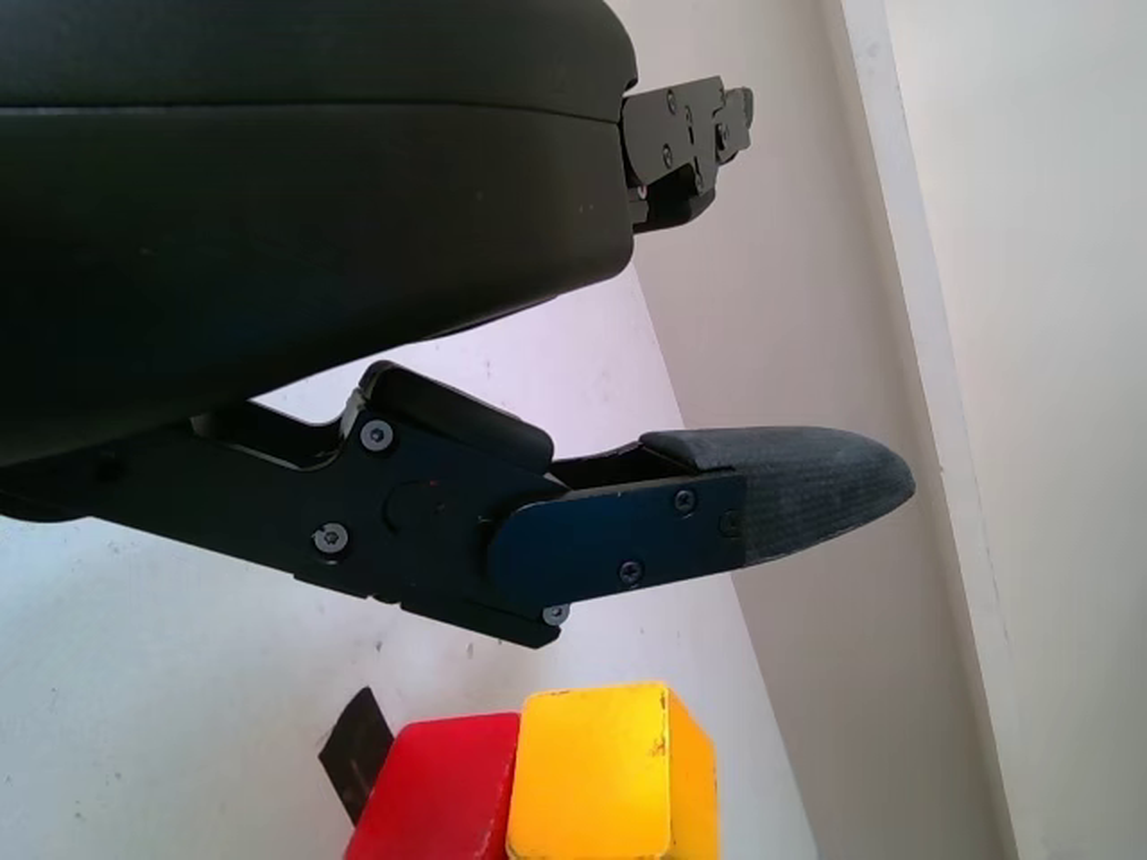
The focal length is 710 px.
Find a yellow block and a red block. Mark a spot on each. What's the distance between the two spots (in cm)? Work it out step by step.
Yellow block: pixel (615, 778), depth ≈ 17.9 cm
Red block: pixel (439, 798), depth ≈ 19.1 cm
Difference across the image ≈ 4.9 cm
Depth difference = 19.1 - 17.9 = 1.2 cm
Total distance = √(difference across the image² + depth difference²) = √(4.9² + 1.2²) = 5.0 cm
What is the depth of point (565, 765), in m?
0.18
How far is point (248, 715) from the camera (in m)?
0.17
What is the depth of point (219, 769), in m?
0.17
